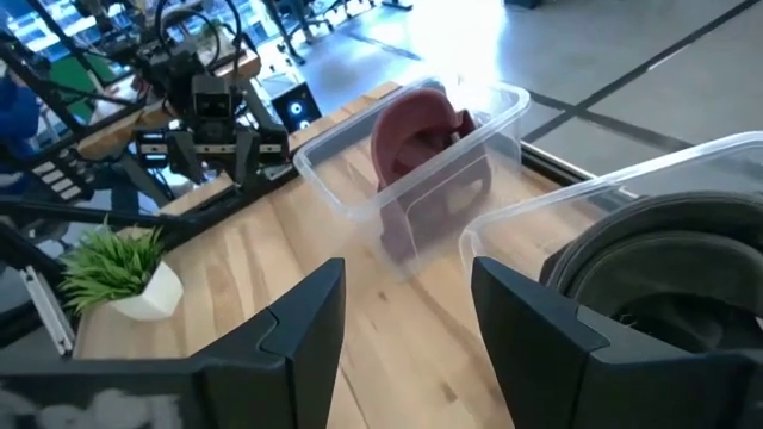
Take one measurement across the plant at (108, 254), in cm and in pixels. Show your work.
True size ≈ 9.7 cm
Edges: (100, 230), (122, 298)
Size in the image = √((122 - 100)² + (298 - 230)²) = 71 px
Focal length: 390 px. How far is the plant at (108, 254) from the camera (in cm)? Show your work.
Depth = focal length × true size / size in the image = 390 × 9.7 / 71 = 53.3 cm
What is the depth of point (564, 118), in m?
1.88
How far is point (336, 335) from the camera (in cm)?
9.1
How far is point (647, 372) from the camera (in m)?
0.05
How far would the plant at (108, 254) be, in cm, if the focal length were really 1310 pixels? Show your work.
Depth = focal length × true size / size in the image = 1310 × 9.7 / 71 = 179.0 cm
